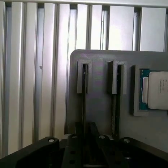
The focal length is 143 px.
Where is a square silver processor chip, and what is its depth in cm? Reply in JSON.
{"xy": [163, 90], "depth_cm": 15.7}
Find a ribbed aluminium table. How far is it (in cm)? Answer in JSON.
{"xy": [13, 85], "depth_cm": 18.0}
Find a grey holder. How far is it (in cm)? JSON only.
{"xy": [161, 136], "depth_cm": 17.1}
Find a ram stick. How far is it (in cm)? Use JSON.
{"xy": [84, 89], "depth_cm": 15.0}
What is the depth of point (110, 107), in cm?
17.0
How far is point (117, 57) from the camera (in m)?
0.17
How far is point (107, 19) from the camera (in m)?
0.18
